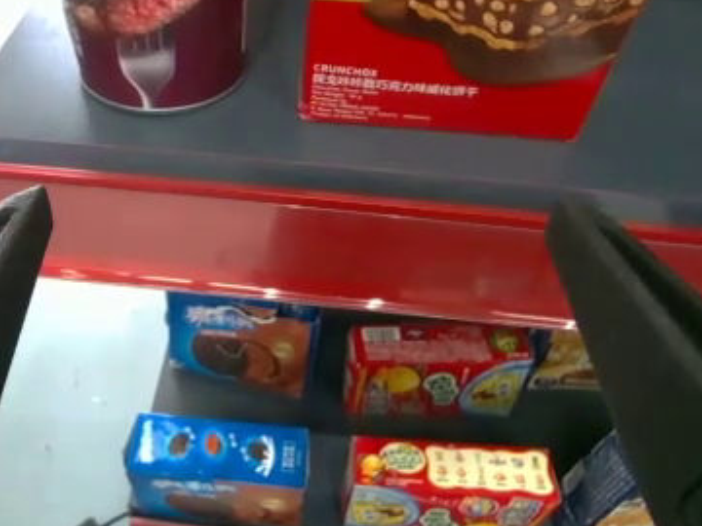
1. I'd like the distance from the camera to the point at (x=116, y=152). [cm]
20.9 centimetres
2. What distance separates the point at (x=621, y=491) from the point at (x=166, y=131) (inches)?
15.8 inches
